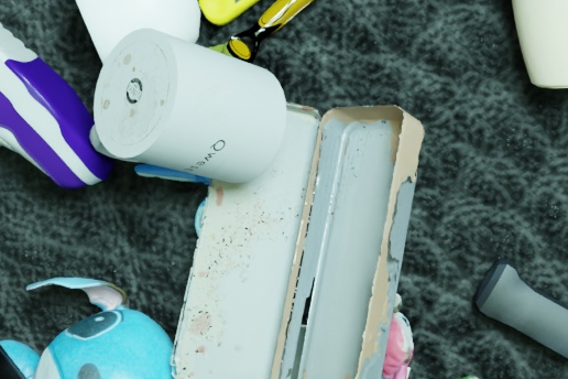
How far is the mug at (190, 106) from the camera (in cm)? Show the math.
Edges: (96, 84), (284, 131)
True size ≈ 13.1 cm
Size in pixels = √((284 − 96)² + (131 − 84)²) = 194 px
Focal length ≈ 1010 px
Depth = focal length × true size ÷ size in pixels = 1010 × 13.1 ÷ 194 = 68.2 cm
